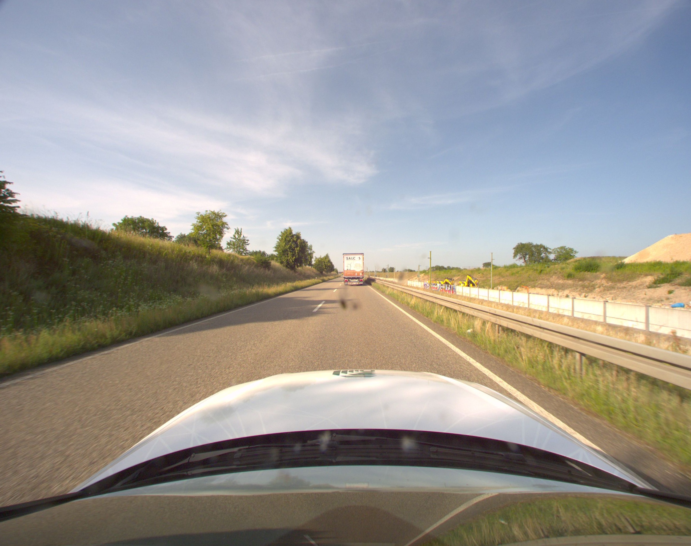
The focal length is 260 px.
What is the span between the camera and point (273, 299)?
16940 mm

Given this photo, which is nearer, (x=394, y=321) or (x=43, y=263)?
(x=394, y=321)

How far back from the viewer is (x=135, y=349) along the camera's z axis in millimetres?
5695

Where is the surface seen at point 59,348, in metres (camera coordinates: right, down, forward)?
(-5.68, 1.49, 5.05)

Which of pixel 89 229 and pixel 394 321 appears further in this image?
pixel 89 229

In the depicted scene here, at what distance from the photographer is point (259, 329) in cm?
740

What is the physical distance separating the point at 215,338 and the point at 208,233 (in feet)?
59.9

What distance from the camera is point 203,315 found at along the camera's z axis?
9.66 meters

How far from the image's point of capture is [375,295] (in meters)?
18.0

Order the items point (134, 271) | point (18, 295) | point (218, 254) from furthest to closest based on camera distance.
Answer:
point (218, 254) > point (134, 271) > point (18, 295)

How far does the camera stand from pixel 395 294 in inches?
607

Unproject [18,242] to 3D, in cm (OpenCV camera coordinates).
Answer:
(-1146, -99, 893)

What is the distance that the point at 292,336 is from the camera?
647 centimetres

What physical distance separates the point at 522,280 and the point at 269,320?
68213mm

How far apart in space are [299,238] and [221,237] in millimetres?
27588

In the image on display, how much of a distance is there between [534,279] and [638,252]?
22229 mm

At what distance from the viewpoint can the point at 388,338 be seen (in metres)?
6.15

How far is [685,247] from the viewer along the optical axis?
161 feet

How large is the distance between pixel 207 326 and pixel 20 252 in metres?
7.73

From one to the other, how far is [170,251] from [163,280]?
20.4 feet

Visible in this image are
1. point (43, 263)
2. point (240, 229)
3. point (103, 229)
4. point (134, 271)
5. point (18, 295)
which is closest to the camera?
point (18, 295)

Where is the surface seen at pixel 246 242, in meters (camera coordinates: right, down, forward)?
(-30.33, -8.34, 75.29)

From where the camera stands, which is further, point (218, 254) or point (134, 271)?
point (218, 254)
